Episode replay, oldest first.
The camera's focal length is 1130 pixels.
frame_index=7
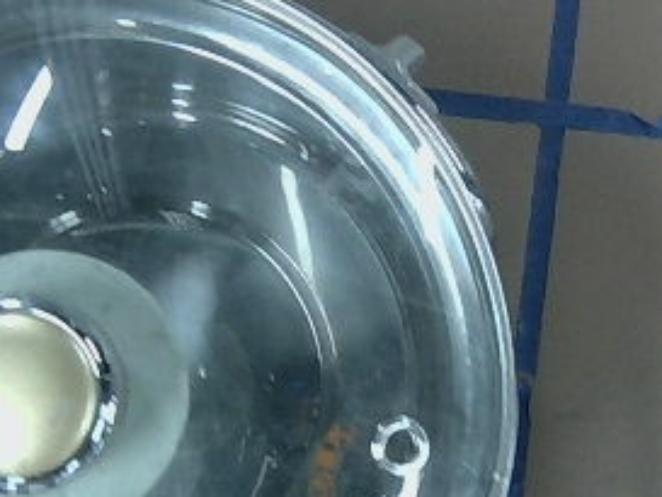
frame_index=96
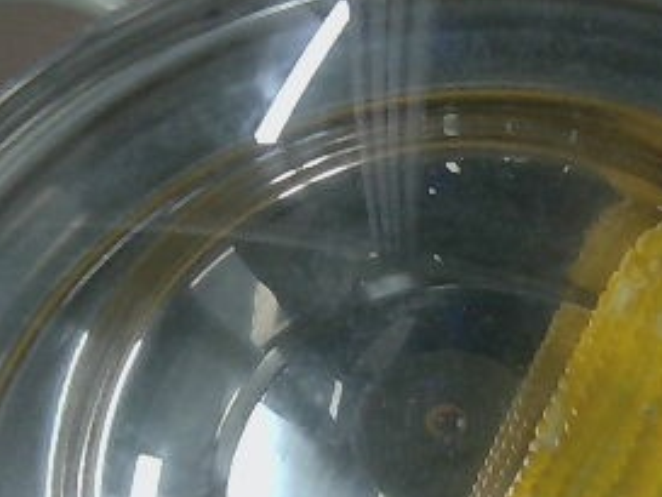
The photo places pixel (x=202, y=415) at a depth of 282 millimetres.
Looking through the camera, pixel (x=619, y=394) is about 233 millimetres away.
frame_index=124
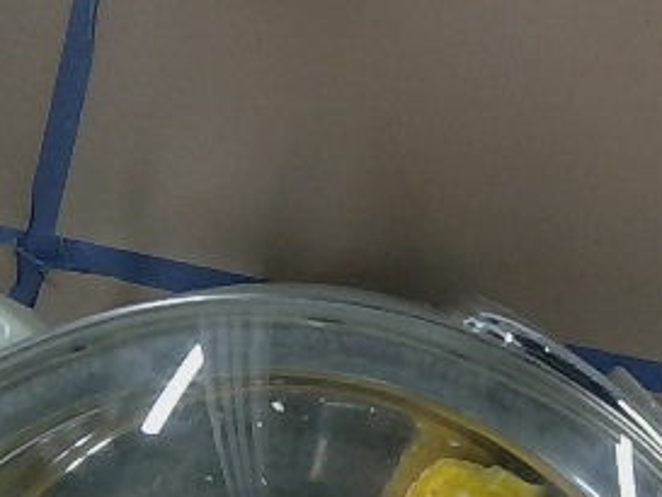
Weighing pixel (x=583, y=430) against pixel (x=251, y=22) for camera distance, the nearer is pixel (x=583, y=430).
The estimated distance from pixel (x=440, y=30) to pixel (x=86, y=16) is 116 millimetres.
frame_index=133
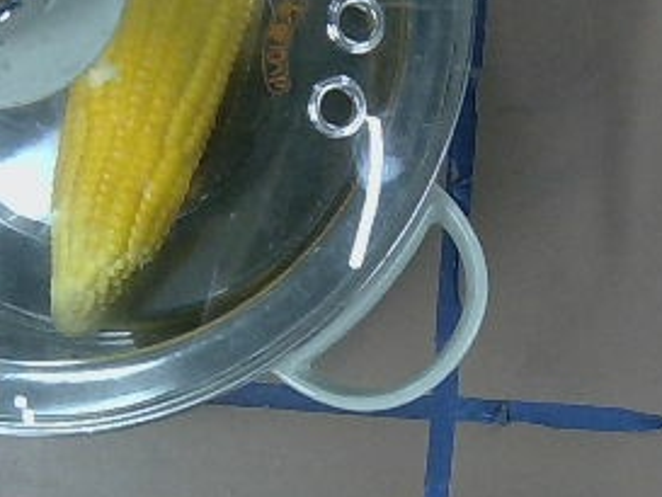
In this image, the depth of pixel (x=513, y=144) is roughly 442 millimetres.
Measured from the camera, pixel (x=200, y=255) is 377 millimetres away.
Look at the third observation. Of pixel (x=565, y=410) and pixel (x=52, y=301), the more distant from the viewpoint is pixel (x=52, y=301).
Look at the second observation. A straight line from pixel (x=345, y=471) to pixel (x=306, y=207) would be 78 millimetres long.
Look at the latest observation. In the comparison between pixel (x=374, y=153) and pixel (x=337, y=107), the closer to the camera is pixel (x=374, y=153).
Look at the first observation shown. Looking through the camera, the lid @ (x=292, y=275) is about 380 millimetres away.
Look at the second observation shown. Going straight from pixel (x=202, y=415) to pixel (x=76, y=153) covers 93 millimetres.
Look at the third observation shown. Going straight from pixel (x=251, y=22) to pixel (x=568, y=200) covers 120 millimetres.
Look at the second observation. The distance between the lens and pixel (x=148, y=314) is 259 millimetres.
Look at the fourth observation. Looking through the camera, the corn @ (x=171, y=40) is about 353 millimetres away.
